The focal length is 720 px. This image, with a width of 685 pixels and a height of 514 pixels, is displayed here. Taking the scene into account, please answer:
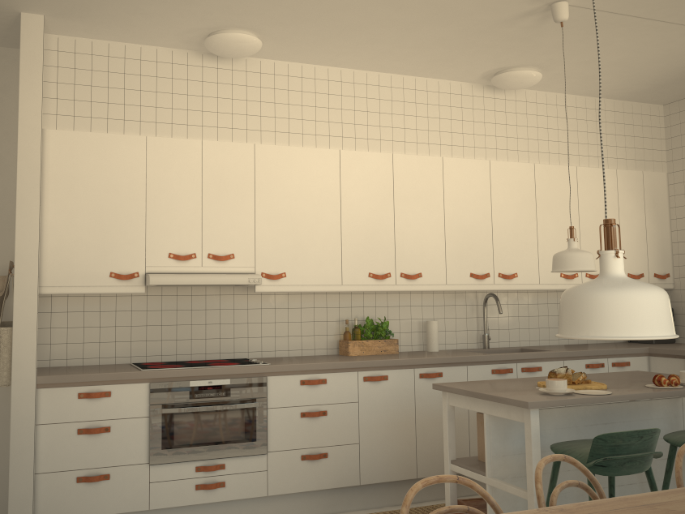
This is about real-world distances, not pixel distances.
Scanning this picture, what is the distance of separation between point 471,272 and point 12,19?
3.37 metres

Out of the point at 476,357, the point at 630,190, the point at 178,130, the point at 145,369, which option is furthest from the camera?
the point at 630,190

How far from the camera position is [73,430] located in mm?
3854

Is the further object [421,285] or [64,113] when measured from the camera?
[421,285]

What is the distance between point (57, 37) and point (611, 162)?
420 centimetres

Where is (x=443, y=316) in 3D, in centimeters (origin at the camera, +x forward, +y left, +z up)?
(547, -76, -45)

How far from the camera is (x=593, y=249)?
5661 millimetres

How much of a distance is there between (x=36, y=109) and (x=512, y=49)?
9.59 feet

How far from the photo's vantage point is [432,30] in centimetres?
425

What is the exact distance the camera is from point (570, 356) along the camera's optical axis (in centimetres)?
518

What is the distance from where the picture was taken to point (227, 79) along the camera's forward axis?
456cm

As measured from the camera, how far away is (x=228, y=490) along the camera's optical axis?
4.17 metres

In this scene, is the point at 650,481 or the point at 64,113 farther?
the point at 64,113

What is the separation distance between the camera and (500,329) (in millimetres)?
5665

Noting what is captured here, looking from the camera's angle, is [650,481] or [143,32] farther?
[143,32]

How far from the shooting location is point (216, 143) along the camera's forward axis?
177 inches

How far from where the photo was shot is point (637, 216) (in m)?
5.86

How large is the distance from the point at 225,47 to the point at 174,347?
1.92 metres

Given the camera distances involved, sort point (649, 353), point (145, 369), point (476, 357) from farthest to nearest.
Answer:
point (649, 353) → point (476, 357) → point (145, 369)

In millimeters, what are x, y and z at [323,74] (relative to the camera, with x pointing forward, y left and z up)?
(4838, 132, 1240)

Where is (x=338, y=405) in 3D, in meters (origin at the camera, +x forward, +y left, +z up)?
(4.48, 0.03, -0.92)

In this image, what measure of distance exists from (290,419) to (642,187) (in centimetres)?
351

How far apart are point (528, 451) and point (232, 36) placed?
2.74m
